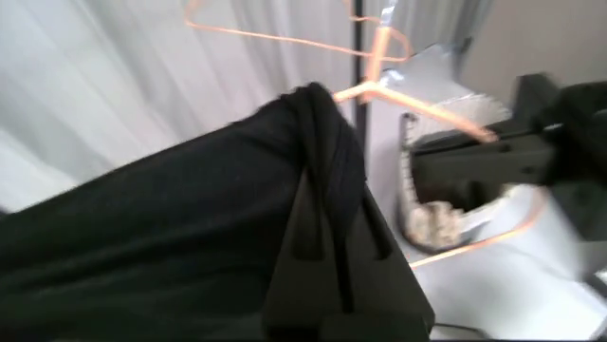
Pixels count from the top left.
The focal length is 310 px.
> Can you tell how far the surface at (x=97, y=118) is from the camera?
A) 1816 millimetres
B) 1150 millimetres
B)
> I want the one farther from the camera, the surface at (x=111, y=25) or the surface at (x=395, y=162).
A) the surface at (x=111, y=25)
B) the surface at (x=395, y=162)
B)
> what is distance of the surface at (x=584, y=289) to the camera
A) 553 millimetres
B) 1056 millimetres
B)
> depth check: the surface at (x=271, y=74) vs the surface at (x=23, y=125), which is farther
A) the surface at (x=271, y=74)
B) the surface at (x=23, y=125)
A)
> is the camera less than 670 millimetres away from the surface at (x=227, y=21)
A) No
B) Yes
A)
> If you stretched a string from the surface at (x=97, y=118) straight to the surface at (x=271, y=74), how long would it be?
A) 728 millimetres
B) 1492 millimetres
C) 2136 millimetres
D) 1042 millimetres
A)
